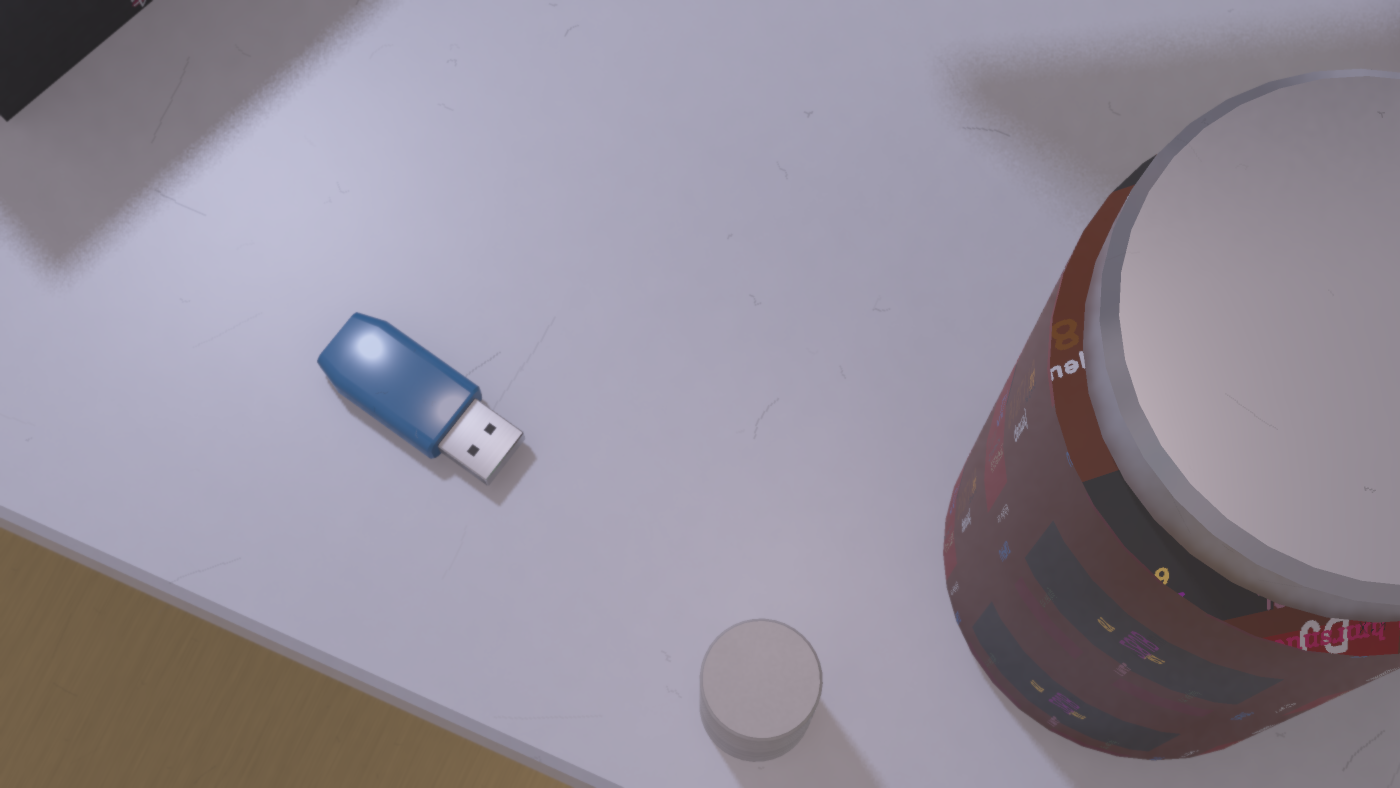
The plug near (418, 396) appears at a camera distance of 14.9 inches.
From where the picture was taken, the cylinder near (759, 689) is about 13.4 inches away.
From the lens, point (351, 144) is about 15.9 inches away.
The distance of point (839, 659) from the cylinder near (759, 689) is about 1.5 inches.
Between point (1392, 630) and point (207, 153), the one lying at greater depth is point (207, 153).
Of the two, point (146, 769) and point (761, 767), the farther is point (146, 769).
The distance from the camera to point (6, 29) is 15.0 inches.
